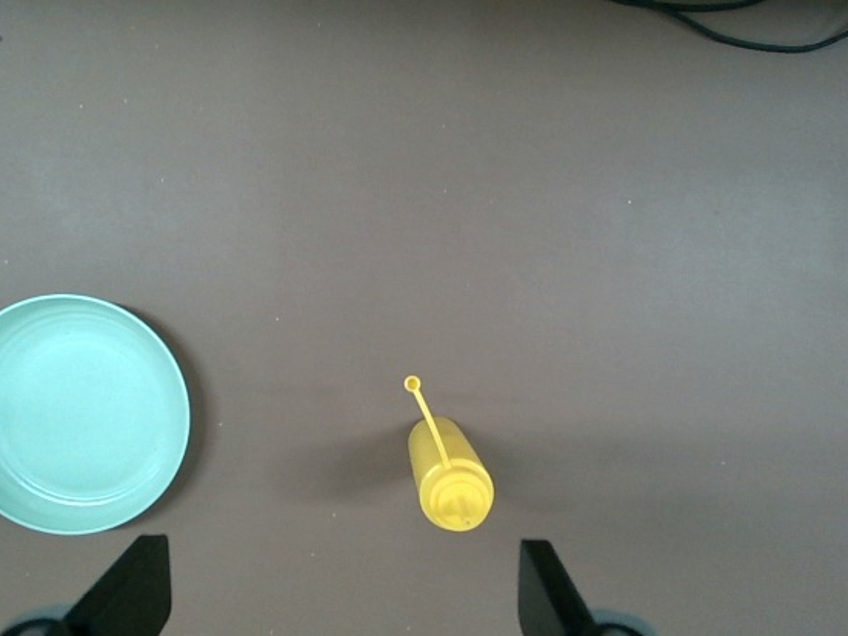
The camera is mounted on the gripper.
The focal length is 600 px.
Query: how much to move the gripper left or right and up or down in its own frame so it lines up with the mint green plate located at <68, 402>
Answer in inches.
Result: left: 10.1 inches; down: 1.4 inches
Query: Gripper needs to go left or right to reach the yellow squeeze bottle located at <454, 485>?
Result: right
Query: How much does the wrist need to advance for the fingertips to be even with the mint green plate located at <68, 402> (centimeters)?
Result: approx. 33.9 centimeters
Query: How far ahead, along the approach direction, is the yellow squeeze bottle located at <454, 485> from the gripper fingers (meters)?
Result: approx. 0.198 meters
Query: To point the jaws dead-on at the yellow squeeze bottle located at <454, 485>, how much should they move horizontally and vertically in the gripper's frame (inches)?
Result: right: 2.1 inches; down: 2.2 inches
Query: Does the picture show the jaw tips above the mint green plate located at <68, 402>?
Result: no
